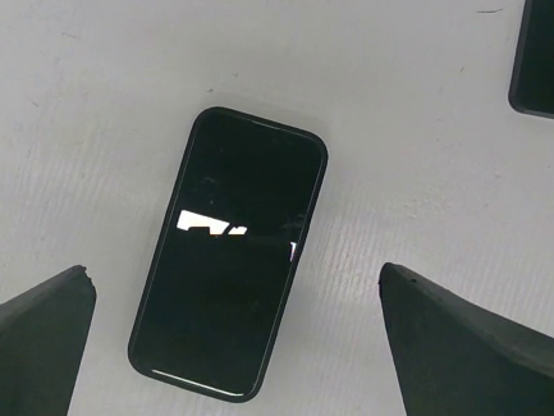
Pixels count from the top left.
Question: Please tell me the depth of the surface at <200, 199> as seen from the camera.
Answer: 26.6 cm

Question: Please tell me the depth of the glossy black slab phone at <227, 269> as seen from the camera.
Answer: 26.6 cm

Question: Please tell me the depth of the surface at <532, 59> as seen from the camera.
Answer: 28.4 cm

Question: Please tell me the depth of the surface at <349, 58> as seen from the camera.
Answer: 28.4 cm

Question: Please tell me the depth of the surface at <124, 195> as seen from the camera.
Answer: 27.5 cm

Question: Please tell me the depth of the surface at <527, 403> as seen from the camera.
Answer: 7.6 cm

